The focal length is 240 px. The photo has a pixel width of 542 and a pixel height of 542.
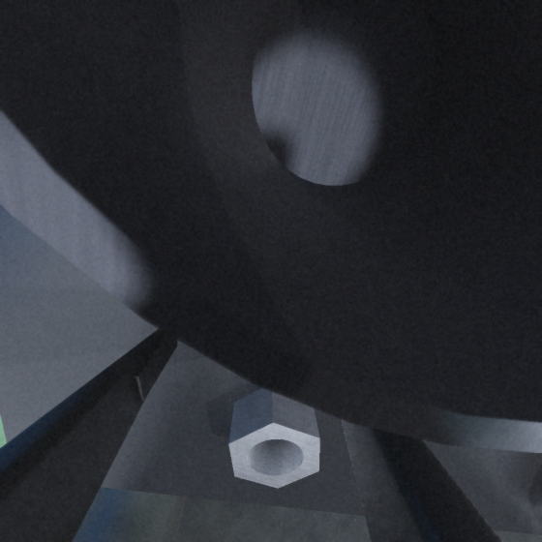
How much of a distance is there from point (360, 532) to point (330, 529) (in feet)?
0.150

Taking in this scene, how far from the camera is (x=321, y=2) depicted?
0.209ft

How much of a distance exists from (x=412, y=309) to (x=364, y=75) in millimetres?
75

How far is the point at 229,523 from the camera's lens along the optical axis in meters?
0.326

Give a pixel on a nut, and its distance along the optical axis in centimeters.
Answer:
(273, 455), 11.9 centimeters

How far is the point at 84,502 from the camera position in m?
0.056

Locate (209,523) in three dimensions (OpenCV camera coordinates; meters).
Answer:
(-0.081, 0.333, 0.321)

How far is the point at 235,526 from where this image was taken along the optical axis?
1.061 ft

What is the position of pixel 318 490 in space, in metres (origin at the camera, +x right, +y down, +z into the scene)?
(0.030, 0.136, 0.150)

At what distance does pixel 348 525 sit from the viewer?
0.354 meters

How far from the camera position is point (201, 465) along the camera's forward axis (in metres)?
0.139

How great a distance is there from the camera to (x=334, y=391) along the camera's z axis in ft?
0.050

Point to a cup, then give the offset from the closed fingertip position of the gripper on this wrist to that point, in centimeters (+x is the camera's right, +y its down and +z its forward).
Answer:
(346, 115), offset (3.3, -7.4, -3.0)

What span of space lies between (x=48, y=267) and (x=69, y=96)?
110 mm

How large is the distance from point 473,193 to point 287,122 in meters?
0.052

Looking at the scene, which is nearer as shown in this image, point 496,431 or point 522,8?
point 496,431

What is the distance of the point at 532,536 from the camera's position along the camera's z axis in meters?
0.398
